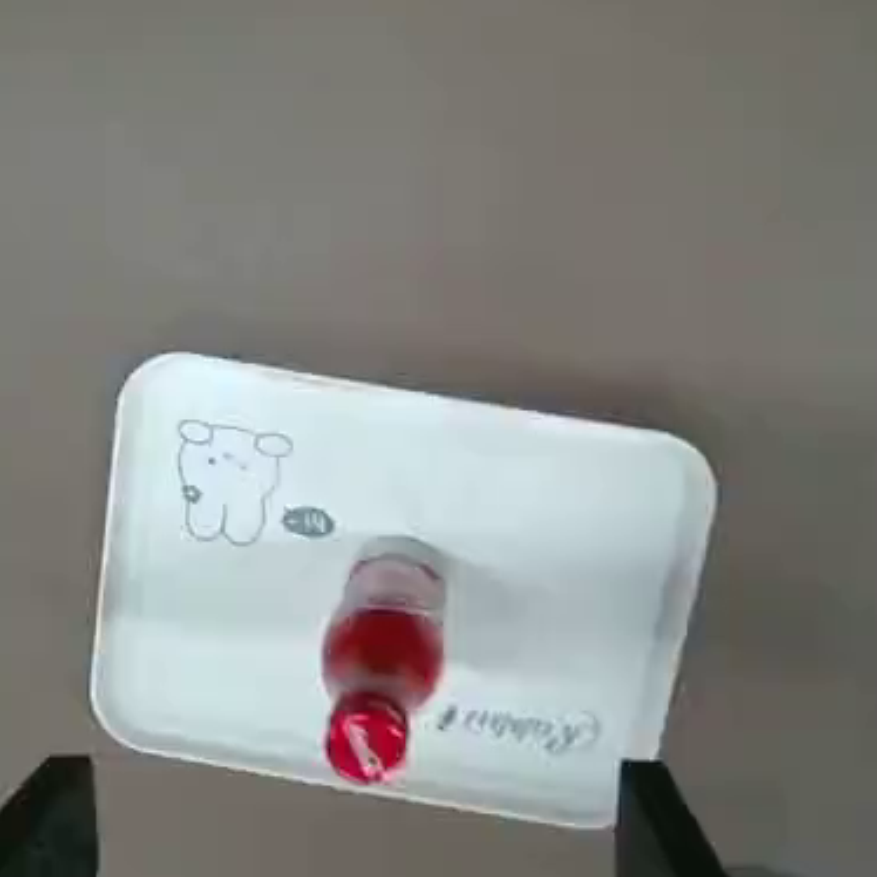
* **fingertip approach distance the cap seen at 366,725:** 0.14 m
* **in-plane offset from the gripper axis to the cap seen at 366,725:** 0.01 m to the left, then 0.05 m down
